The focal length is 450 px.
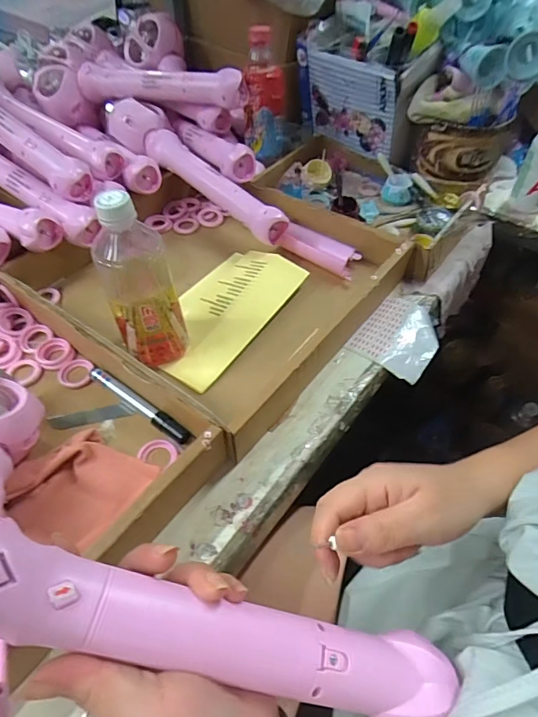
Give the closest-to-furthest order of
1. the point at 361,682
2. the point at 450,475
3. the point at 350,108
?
the point at 361,682
the point at 450,475
the point at 350,108

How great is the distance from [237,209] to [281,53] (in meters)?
0.273

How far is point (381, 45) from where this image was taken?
0.641 m

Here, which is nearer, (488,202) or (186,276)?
(186,276)

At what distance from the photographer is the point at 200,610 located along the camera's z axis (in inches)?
8.65

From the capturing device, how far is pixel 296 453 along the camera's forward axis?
434mm

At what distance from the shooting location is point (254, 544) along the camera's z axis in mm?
392

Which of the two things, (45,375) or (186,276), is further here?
(186,276)

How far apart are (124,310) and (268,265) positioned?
8.30 inches

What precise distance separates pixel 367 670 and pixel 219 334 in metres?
0.359

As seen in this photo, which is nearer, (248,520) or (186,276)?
(248,520)

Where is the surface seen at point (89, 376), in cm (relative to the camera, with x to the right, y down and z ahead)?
(-19.3, 1.9, 48.2)

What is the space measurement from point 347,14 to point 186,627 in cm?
79.4

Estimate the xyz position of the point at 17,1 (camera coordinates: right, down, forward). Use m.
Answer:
(-0.597, -0.848, 1.064)

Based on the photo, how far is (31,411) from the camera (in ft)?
1.326

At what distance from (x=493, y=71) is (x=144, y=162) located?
0.491m

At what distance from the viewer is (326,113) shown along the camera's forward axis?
28.48 inches

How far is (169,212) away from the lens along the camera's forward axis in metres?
0.676

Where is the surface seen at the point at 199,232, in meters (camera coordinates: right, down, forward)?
(-0.102, -0.185, 0.658)

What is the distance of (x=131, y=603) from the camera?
8.34 inches

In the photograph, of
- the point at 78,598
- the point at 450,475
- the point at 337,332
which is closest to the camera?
the point at 78,598

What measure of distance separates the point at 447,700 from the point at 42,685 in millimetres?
200

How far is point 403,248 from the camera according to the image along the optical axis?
0.546 meters
